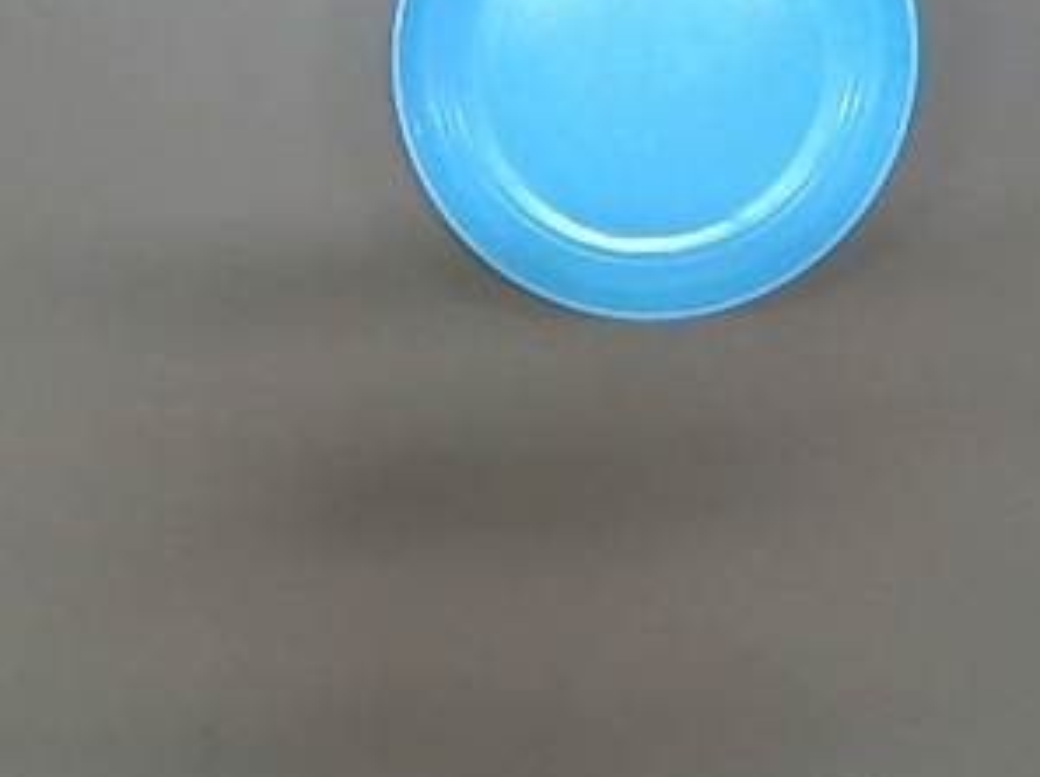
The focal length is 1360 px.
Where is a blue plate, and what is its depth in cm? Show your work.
Pixel: (660, 54)
Endpoints: (393, 56), (919, 56)
Apparent size = 919 - 393 = 526 px
Physical size ≈ 19.7 cm
Distance = focal length × physical size / apparent size = 1360 × 19.7 / 526 = 50.9 cm
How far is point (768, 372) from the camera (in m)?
0.564
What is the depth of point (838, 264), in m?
0.553
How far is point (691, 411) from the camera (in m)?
0.568
